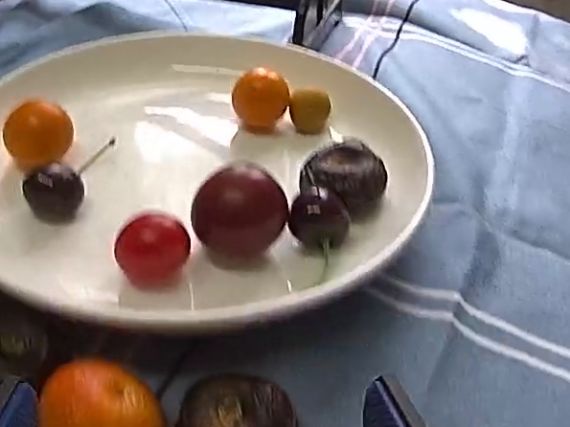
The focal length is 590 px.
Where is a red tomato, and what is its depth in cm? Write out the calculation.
Position in the image: (151, 247)
Edge pixels: (133, 284), (167, 216)
Apparent size = sqrt((167 - 133)^2 + (284 - 216)^2) = 76 px
Real size: about 3.1 cm
Depth = focal length * real size / apparent size = 590 * 3.1 / 76 = 24.1 cm
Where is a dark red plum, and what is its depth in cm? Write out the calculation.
Position in the image: (239, 211)
Edge pixels: (205, 247), (274, 178)
Apparent size = sqrt((274 - 205)^2 + (247 - 178)^2) = 98 px
Real size: about 4.1 cm
Depth = focal length * real size / apparent size = 590 * 4.1 / 98 = 24.7 cm
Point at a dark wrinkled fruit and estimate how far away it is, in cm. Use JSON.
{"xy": [236, 426], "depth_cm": 18.6}
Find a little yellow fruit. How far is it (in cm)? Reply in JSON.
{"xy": [309, 110], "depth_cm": 33.4}
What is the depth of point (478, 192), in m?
0.312
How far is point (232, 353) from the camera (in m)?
0.232
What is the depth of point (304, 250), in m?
0.264
